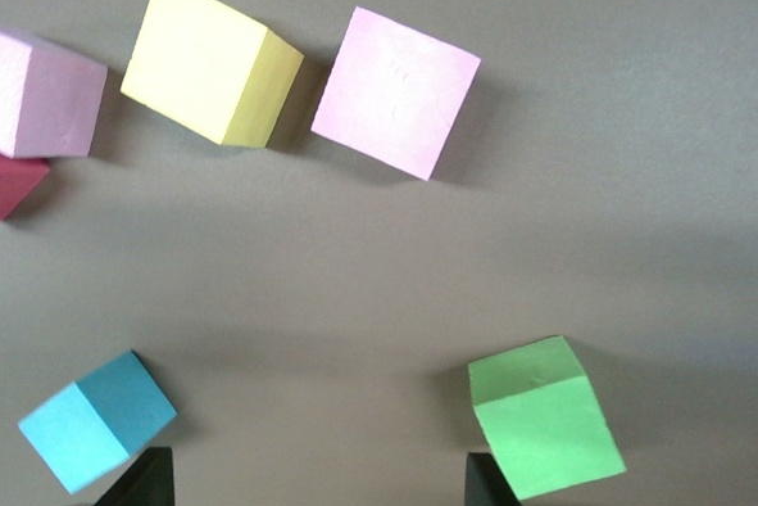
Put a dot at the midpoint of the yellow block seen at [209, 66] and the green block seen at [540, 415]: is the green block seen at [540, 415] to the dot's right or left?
right
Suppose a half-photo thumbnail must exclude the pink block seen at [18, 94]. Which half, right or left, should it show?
right
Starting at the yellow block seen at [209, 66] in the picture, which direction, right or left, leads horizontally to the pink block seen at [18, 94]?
left
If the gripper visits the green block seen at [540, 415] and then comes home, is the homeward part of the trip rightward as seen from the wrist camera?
no
